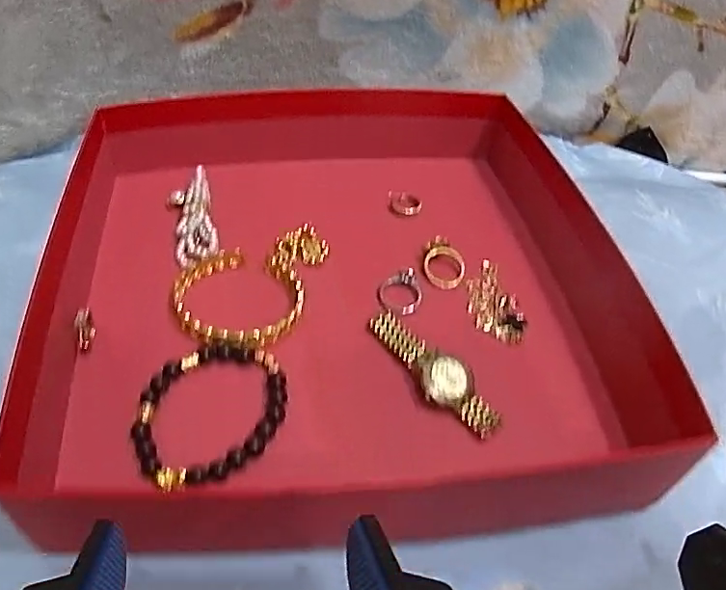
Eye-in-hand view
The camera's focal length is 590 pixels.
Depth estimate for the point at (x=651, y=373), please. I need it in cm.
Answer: The point at (x=651, y=373) appears at a camera distance of 22.2 cm.
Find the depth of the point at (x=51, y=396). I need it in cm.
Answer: Seen from the camera, the point at (x=51, y=396) lies at a depth of 19.7 cm.
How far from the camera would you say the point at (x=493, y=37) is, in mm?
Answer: Looking through the camera, the point at (x=493, y=37) is about 381 mm away.
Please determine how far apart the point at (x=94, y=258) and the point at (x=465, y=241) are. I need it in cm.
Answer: Taking depth into account, the point at (x=94, y=258) and the point at (x=465, y=241) are 19.1 cm apart.
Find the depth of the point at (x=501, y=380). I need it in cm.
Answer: The point at (x=501, y=380) is at a depth of 25.0 cm.
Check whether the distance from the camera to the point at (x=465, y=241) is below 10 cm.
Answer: No.
